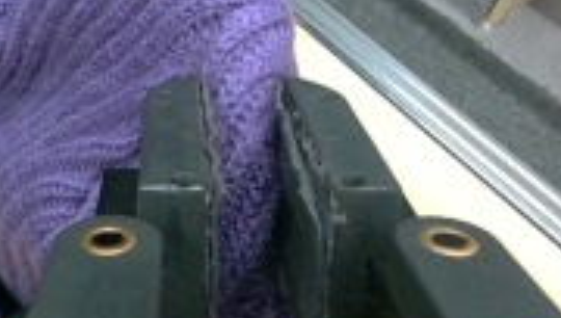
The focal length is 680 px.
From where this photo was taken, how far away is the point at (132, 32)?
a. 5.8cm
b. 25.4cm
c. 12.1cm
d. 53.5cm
c
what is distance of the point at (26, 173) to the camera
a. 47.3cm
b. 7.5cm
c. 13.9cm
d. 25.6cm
c
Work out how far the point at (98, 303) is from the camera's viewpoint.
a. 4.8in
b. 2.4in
b
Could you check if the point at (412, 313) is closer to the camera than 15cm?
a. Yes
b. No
a
